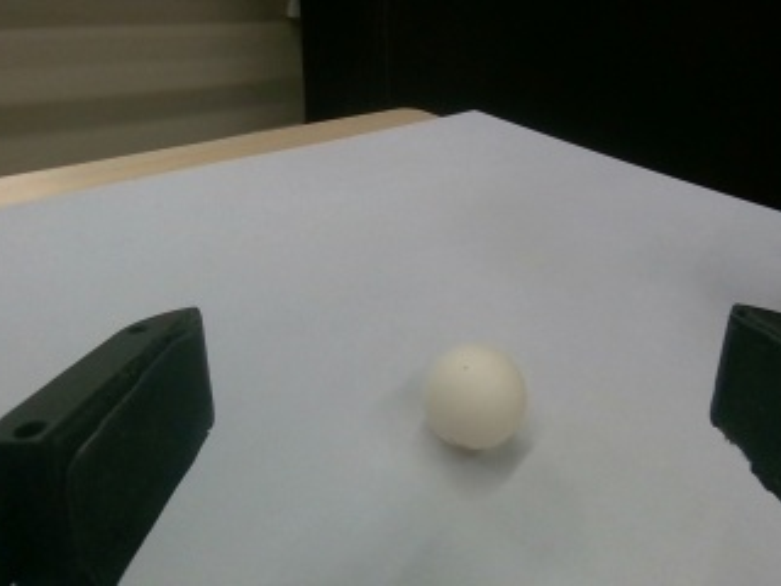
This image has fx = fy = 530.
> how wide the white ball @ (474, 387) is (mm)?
37
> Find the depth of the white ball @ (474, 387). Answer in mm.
189
